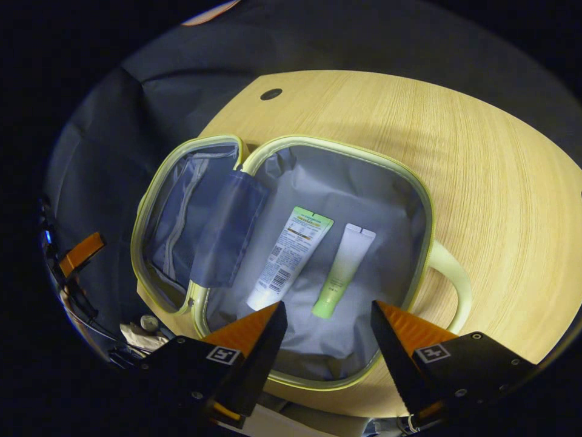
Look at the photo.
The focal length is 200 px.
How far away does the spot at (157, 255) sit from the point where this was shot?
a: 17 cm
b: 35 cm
b
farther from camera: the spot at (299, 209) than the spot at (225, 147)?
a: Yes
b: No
b
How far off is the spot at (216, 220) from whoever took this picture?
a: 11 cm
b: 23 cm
b
